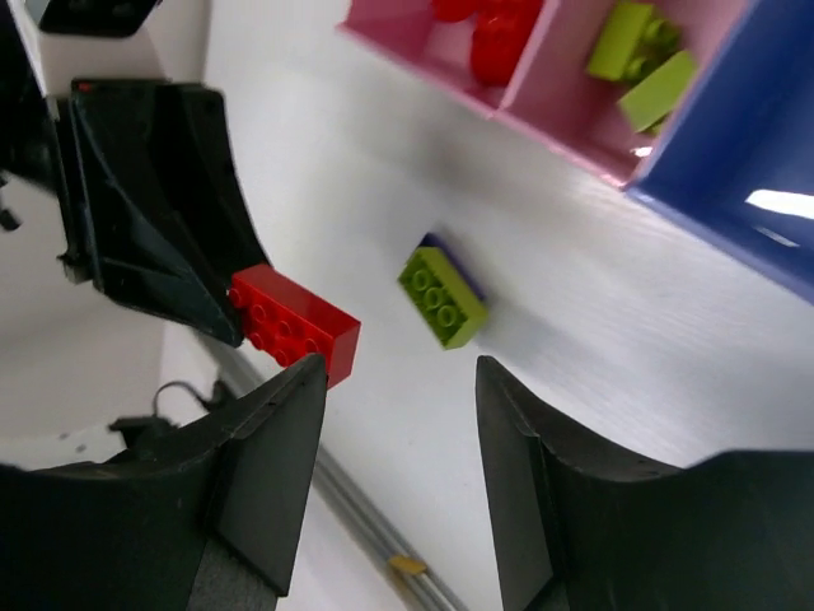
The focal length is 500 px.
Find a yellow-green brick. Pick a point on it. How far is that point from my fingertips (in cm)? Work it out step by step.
Where the fingertips would meet: pixel (398, 366), depth ≈ 14.9 cm
Yellow-green brick: pixel (430, 280), depth ≈ 32.9 cm
Forward = object depth - fingertip depth = 32.9 - 14.9 = 18.0 cm
Right of the fingertips ≈ 1.4 cm
Down from the fingertips ≈ -3.3 cm
Total distance = √(forward² + right² + down²) = √(18.0² + 1.4² + (-3.3)²) = 18.4 cm
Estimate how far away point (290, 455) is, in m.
0.12
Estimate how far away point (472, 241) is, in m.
0.34
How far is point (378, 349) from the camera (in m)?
0.42
